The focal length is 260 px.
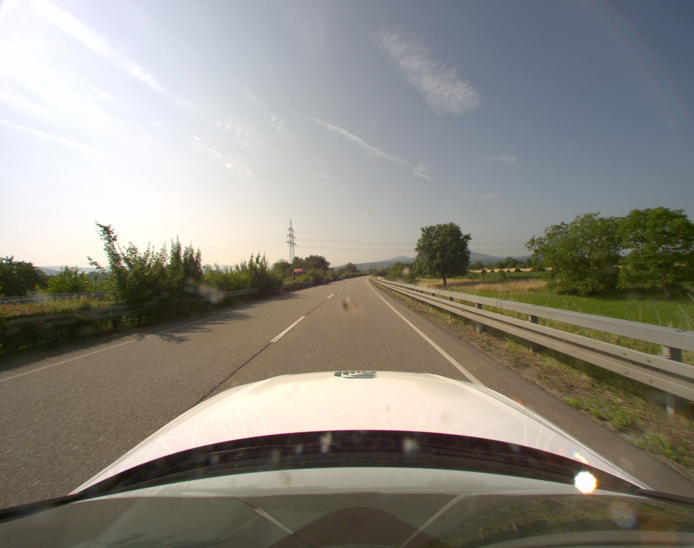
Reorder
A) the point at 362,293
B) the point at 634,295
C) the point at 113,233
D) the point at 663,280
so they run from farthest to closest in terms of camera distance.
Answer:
1. the point at 634,295
2. the point at 663,280
3. the point at 362,293
4. the point at 113,233

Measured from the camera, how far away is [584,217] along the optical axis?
3923 cm

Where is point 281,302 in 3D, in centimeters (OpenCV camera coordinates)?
(-433, 181, 1594)

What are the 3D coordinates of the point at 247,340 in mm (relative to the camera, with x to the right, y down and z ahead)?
(-2524, 1630, 6271)

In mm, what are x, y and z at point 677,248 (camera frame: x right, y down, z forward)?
(38496, -2751, 30686)

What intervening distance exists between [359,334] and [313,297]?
12.4m

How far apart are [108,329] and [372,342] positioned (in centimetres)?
807

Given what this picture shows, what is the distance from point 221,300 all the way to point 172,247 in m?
3.85

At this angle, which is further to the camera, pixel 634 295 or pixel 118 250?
pixel 634 295

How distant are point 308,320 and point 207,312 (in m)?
6.53

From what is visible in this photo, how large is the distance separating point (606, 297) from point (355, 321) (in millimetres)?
44515

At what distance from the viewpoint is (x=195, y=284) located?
10.8m

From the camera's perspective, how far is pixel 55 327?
6.24 meters

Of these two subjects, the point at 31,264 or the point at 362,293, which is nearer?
the point at 362,293

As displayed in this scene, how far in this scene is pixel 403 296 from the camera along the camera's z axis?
55.8 ft

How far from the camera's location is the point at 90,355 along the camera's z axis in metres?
5.43

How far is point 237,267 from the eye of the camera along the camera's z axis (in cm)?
1583

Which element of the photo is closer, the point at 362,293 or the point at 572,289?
the point at 362,293

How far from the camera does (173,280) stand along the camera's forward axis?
31.3ft

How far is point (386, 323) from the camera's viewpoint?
820 centimetres

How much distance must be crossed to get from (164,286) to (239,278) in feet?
23.2

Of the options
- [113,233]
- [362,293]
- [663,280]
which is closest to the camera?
[113,233]

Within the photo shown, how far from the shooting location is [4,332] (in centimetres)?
520
